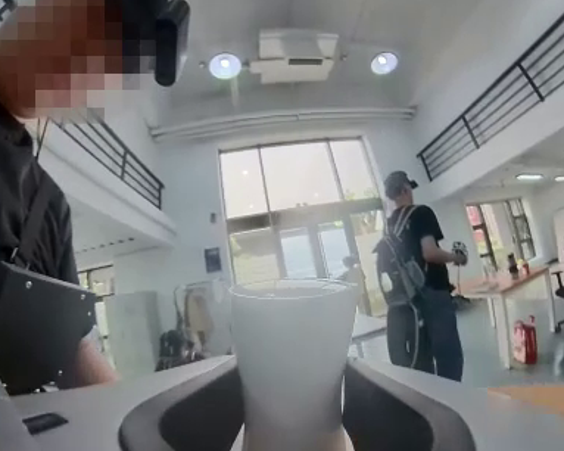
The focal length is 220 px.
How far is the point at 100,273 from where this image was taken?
5.368m

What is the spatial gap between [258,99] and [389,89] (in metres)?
4.555

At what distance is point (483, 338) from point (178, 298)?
6.424 metres

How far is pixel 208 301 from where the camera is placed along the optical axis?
15.886 feet

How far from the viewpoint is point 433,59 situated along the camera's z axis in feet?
15.881

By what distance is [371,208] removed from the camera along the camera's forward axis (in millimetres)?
6487

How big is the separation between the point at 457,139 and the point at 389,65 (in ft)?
8.960

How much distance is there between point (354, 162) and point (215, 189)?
434.5 centimetres

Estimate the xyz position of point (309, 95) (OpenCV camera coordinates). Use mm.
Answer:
(824, -4091, 6422)

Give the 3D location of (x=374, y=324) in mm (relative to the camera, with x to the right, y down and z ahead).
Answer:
(967, 1037, 2059)

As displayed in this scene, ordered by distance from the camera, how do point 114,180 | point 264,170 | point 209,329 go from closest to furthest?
point 114,180 < point 209,329 < point 264,170

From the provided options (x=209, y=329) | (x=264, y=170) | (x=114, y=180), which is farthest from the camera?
(x=264, y=170)

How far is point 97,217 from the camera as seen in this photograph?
2.913m

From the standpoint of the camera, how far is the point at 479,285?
222.6cm

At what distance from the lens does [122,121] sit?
421.0cm

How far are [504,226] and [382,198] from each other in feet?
19.102

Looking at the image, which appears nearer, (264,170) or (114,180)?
(114,180)

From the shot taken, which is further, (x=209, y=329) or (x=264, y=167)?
(x=264, y=167)

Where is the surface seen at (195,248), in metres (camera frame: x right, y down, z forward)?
(-2.188, 0.554, 5.390)

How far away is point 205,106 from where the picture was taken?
618.6 cm

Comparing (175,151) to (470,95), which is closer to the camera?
(470,95)

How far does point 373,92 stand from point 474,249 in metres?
6.398

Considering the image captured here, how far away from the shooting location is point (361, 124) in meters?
6.843
